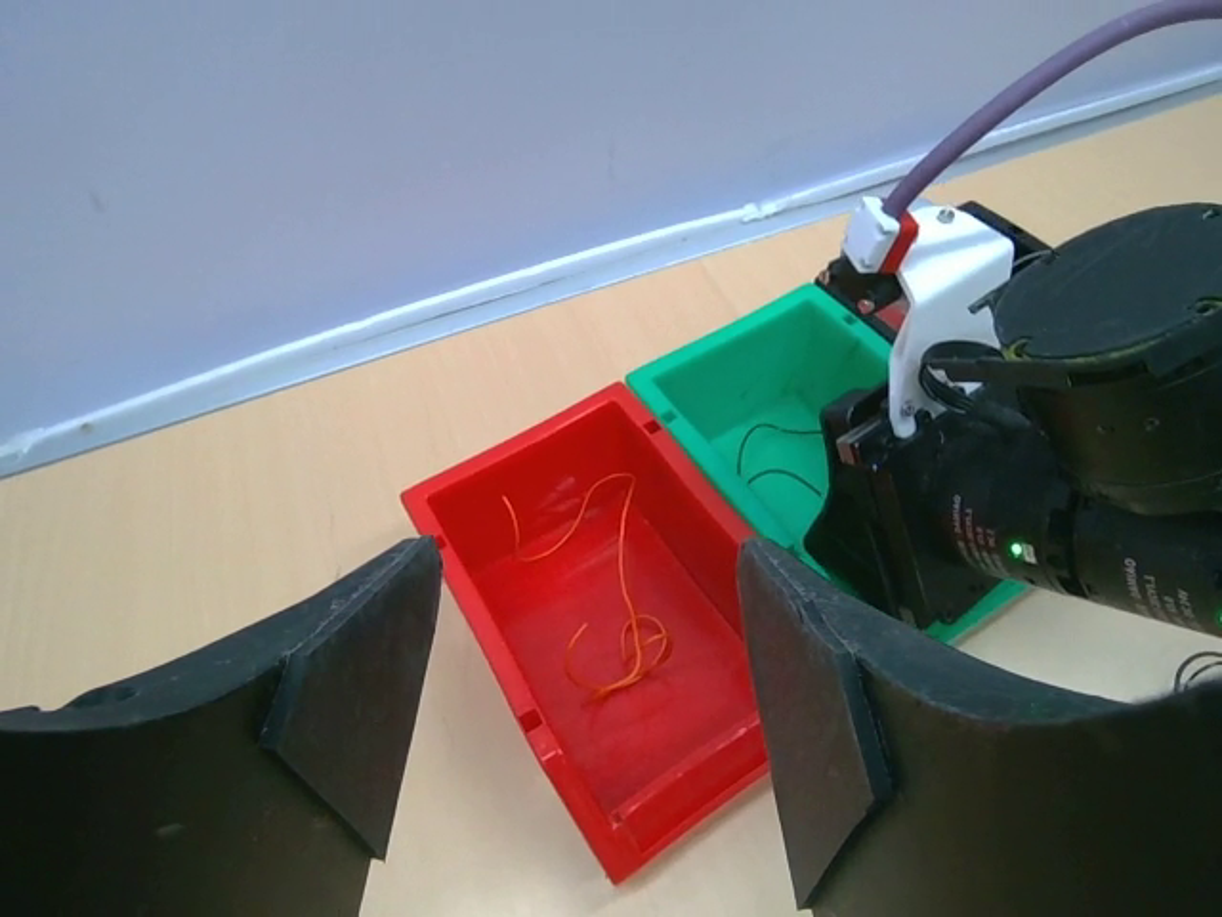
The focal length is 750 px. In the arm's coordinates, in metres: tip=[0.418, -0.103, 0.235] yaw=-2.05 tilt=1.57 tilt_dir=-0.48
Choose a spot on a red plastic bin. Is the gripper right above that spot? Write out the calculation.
Red plastic bin: at (642, 763)
Where the gripper would land: (645, 801)
Offset right in the picture ≈ -0.003 m
Offset up in the picture ≈ 0.027 m
Picture right, in the arm's axes = (cos(yaw), sin(yaw)) = (cos(-2.05), sin(-2.05)) = (-0.461, -0.887)
Picture up, in the arm's axes = (-sin(yaw), cos(yaw)) = (0.887, -0.461)
Move = offset right × picture right + offset up × picture up = -0.003 × (-0.461, -0.887) + 0.027 × (0.887, -0.461) = (0.025, -0.010) m
Goal = tip + move = (0.418, -0.103) + (0.025, -0.010) = (0.443, -0.113) m
Distance to move = √(0.025² + (-0.010)²) = 0.027 m
Lined up (within 0.02 m)? 0.027 ≥ 0.02, so no
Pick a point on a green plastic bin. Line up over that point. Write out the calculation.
Green plastic bin: at (739, 396)
Where the gripper would land: (645, 801)
Offset right in the picture ≈ 0.059 m
Offset up in the picture ≈ 0.212 m
Picture right, in the arm's axes = (cos(yaw), sin(yaw)) = (cos(-2.05), sin(-2.05)) = (-0.461, -0.887)
Picture up, in the arm's axes = (-sin(yaw), cos(yaw)) = (0.887, -0.461)
Move = offset right × picture right + offset up × picture up = 0.059 × (-0.461, -0.887) + 0.212 × (0.887, -0.461) = (0.161, -0.150) m
Goal = tip + move = (0.418, -0.103) + (0.161, -0.150) = (0.579, -0.253) m
Distance to move = √(0.161² + (-0.150)²) = 0.220 m
Lined up to begin with (within 0.02 m)? 0.220 ≥ 0.02, so no
